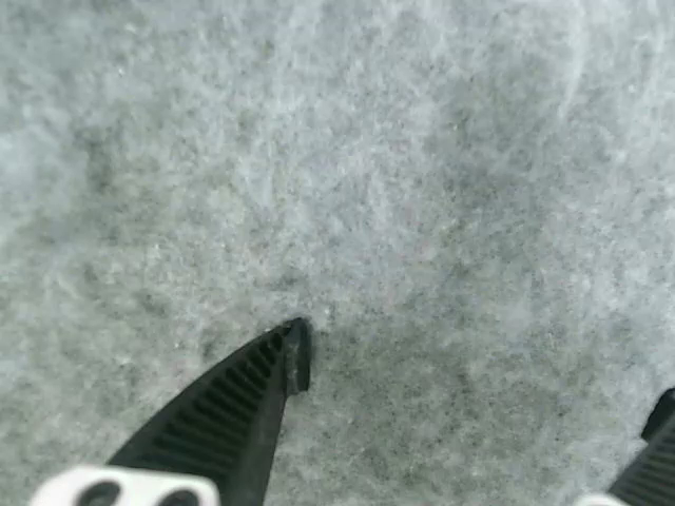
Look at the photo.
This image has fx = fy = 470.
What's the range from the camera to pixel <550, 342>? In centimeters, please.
13.7

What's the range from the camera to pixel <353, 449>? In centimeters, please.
12.7

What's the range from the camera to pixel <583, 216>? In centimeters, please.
13.2

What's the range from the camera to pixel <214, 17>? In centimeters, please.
9.8

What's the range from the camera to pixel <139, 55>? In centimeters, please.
9.6

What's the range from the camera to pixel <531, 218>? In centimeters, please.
12.7

